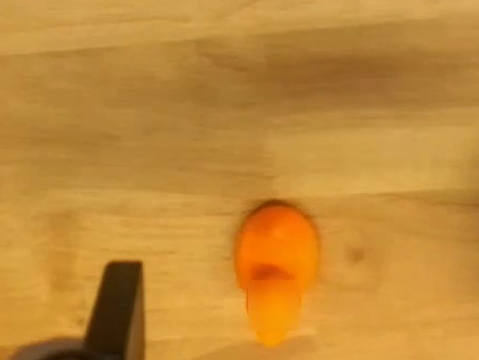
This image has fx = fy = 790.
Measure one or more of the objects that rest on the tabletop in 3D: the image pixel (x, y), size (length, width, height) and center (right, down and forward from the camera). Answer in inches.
orange toy: [276, 253], [1.4, 1.4, 2.1], [0.6, 1.3, 13.4] in

